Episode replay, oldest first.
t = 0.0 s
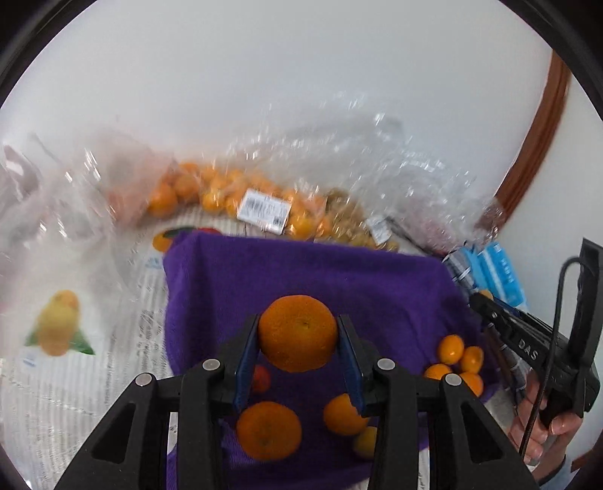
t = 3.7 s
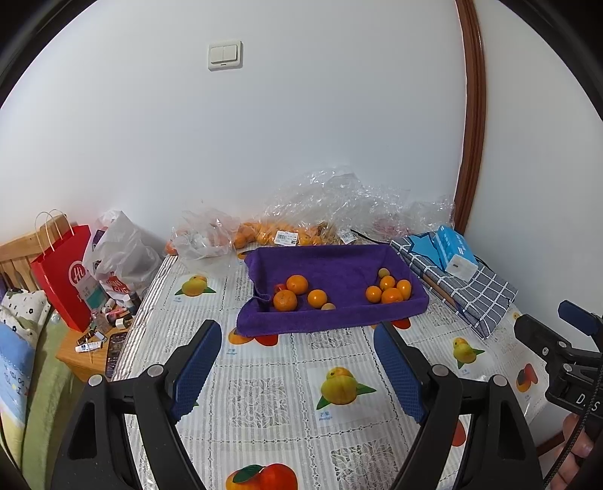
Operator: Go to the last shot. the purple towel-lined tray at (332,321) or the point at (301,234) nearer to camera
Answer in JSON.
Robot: {"value": "purple towel-lined tray at (332,321)"}
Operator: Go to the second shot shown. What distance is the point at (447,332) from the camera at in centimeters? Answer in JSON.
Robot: {"value_cm": 35.8}
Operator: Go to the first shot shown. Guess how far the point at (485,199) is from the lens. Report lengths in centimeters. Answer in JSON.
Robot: {"value_cm": 46.9}
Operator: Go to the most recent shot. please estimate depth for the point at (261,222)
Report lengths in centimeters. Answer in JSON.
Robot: {"value_cm": 61.7}
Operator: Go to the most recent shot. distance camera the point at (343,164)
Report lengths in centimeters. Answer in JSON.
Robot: {"value_cm": 60.9}
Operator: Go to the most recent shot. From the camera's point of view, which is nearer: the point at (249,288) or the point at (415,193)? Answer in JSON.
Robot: {"value": "point at (249,288)"}
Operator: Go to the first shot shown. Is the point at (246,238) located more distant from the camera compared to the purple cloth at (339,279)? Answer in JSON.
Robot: {"value": false}
